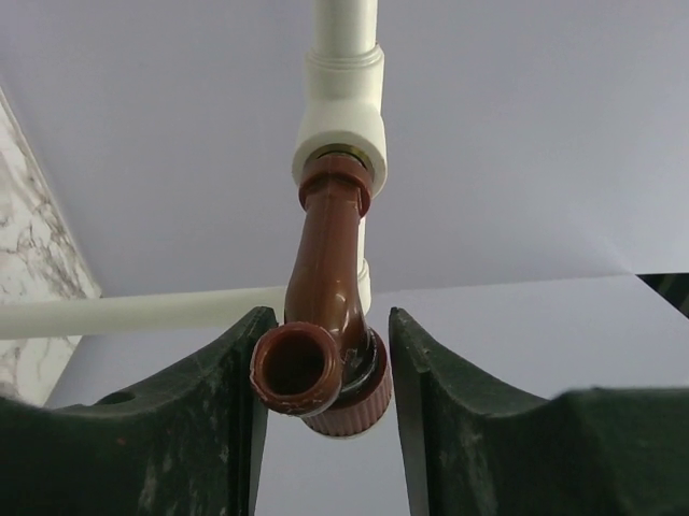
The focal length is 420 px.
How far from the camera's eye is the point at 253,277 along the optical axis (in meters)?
0.700

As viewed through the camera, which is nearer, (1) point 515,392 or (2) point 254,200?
(1) point 515,392

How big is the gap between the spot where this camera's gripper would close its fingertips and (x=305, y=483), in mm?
420

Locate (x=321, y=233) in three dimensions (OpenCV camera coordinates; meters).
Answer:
(-0.009, -0.009, 0.136)

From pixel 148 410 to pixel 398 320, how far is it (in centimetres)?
7.9

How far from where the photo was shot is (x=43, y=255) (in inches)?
21.55

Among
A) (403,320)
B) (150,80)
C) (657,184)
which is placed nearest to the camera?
(403,320)

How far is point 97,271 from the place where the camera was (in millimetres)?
665

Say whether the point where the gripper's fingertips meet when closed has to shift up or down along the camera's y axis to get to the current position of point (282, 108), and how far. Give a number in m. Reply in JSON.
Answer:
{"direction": "up", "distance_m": 0.215}

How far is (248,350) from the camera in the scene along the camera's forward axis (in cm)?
10.7

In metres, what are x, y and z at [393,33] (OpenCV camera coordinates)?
(0.054, -0.268, 0.493)

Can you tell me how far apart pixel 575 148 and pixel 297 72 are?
40.0 cm

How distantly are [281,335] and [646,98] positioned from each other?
2.170ft

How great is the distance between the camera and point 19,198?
20.01 inches

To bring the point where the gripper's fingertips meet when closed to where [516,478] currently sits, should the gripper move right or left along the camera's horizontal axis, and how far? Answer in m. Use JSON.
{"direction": "right", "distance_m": 0.023}

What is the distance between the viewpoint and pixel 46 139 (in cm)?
53.3

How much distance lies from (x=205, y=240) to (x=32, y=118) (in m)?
0.260

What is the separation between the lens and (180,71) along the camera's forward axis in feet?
1.639

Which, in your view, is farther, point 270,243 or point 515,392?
point 270,243

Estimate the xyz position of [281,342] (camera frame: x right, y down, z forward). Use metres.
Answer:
(-0.015, 0.018, 0.095)

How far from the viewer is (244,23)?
475 millimetres

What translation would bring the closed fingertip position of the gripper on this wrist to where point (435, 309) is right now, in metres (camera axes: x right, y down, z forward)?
(0.153, 0.061, 0.561)

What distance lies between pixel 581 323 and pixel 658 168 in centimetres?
26.0

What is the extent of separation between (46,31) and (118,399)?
22.28 inches

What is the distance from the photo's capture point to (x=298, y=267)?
0.413 feet

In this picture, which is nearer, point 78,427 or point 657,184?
point 78,427

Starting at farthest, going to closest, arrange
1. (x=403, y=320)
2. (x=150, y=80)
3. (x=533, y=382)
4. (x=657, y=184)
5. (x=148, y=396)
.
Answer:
(x=657, y=184)
(x=533, y=382)
(x=150, y=80)
(x=403, y=320)
(x=148, y=396)
